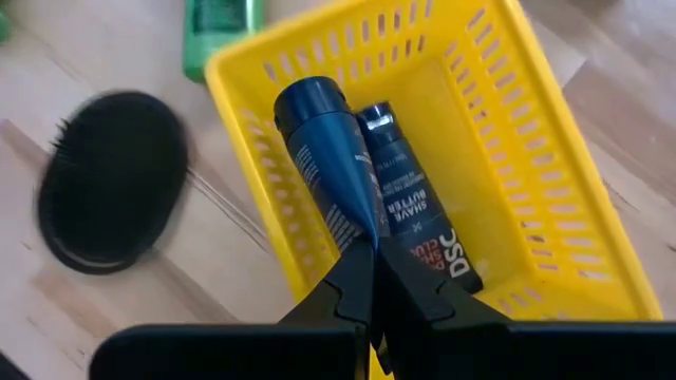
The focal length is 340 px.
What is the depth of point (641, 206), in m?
0.17
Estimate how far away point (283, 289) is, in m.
0.18
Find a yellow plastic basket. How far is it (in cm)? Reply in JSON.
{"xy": [437, 56], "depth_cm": 17.0}
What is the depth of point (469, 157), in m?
0.17
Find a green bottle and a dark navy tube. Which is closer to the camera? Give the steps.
Green bottle: pixel (222, 20), depth ≈ 15.6 cm
Dark navy tube: pixel (315, 120), depth ≈ 11.5 cm
Depths: 11.5 < 15.6
Closer to the camera: dark navy tube
